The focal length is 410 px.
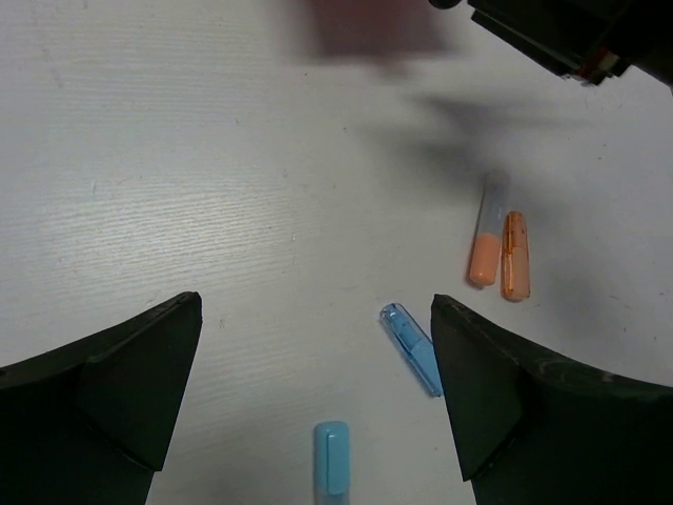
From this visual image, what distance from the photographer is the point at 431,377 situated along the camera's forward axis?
1.075 feet

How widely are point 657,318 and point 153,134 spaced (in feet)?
1.823

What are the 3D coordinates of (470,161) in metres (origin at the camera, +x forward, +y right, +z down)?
(0.398, 0.137, -0.092)

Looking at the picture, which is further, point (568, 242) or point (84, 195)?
point (568, 242)

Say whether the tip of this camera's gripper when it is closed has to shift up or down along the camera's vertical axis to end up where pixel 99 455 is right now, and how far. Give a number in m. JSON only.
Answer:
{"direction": "down", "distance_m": 0.025}

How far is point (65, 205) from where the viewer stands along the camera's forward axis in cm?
26.1

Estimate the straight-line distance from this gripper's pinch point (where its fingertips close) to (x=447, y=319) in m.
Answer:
0.047

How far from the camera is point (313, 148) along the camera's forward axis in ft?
1.100

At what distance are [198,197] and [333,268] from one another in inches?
4.49

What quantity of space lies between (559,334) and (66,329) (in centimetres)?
42.0

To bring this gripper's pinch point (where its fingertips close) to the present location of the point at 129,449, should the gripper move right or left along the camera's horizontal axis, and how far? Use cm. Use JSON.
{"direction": "left", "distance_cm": 4.2}

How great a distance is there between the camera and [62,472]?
7.5 centimetres

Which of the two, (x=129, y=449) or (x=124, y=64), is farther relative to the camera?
(x=124, y=64)

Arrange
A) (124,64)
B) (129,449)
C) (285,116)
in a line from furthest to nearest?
(285,116)
(124,64)
(129,449)

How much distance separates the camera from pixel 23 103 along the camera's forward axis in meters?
0.261

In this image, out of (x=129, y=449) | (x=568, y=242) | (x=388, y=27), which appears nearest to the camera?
(x=129, y=449)

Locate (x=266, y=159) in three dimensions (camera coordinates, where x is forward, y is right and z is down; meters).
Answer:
(0.318, -0.048, -0.075)

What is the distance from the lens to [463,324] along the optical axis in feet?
0.371

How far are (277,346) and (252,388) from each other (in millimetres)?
33

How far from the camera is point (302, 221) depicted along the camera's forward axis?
321 mm

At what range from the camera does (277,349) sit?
0.973 ft

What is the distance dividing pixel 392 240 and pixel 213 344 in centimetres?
16.6

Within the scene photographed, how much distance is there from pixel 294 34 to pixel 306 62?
26mm

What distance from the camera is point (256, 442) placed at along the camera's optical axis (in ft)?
0.920

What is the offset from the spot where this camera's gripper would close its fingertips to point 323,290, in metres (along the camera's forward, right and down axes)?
(0.168, 0.001, 0.010)

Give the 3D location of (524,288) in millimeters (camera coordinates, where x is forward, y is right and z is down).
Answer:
(380, 181, 30)
